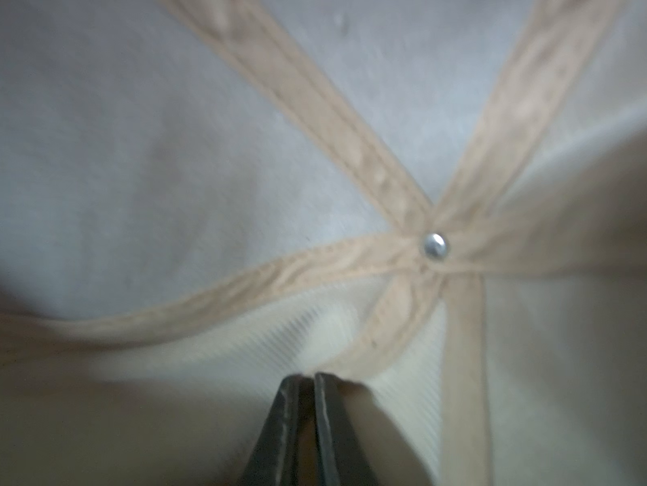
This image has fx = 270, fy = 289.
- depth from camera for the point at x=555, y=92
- 0.066 metres.
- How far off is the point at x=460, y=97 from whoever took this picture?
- 0.070 metres.
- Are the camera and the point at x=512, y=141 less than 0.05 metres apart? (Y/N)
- N.
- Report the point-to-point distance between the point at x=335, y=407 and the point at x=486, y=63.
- 0.095 metres.
